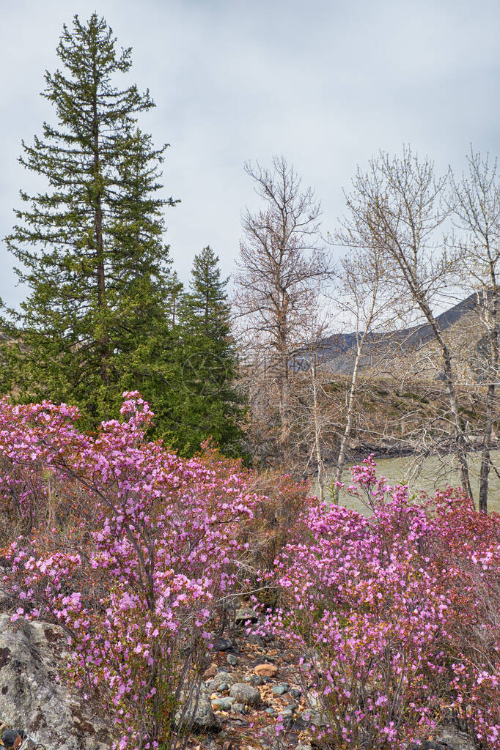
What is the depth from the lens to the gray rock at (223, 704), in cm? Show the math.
Edges: (211, 705), (235, 701)
True size parallel to the image plane: about 20.2 cm
Size in the image = sqrt((235 - 211)^2 + (705 - 701)^2) = 24 px
Focal length: about 440 px
Distance from the camera = focal length * true size / size in the image = 440 * 20.2 / 24 = 370.3 cm
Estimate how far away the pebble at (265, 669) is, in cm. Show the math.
Edges: (254, 668), (277, 672)
True size parallel to the image plane: about 23.7 cm
Size in the image = sqrt((277 - 254)^2 + (672 - 668)^2) = 23 px
Distance from the camera = focal length * true size / size in the image = 440 * 23.7 / 23 = 453.4 cm
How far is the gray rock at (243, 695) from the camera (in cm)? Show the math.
Edges: (229, 689), (261, 700)
True size parallel to the image plane: about 28.6 cm
Size in the image = sqrt((261 - 229)^2 + (700 - 689)^2) = 34 px
Distance from the camera = focal length * true size / size in the image = 440 * 28.6 / 34 = 370.1 cm
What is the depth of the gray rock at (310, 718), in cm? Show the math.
Edges: (296, 718), (327, 719)
True size parallel to the image plane: about 23.9 cm
Size in the image = sqrt((327 - 296)^2 + (719 - 718)^2) = 31 px
Distance from the camera = focal length * true size / size in the image = 440 * 23.9 / 31 = 339.2 cm
